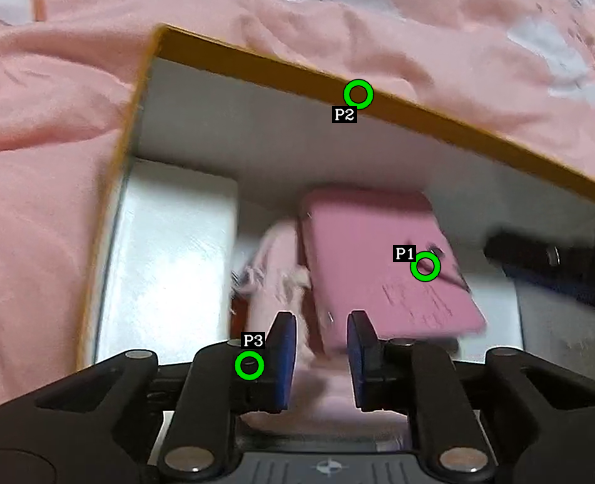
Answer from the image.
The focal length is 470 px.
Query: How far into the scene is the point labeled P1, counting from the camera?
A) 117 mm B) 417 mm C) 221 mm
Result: C) 221 mm
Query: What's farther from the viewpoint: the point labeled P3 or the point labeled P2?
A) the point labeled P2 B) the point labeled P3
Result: A) the point labeled P2
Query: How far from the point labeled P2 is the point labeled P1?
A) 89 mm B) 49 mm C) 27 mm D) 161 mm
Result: A) 89 mm
